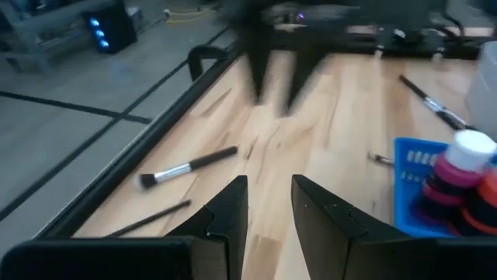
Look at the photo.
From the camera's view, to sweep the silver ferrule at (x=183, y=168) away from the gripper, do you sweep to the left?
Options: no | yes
yes
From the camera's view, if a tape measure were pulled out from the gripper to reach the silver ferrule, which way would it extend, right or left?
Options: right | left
left
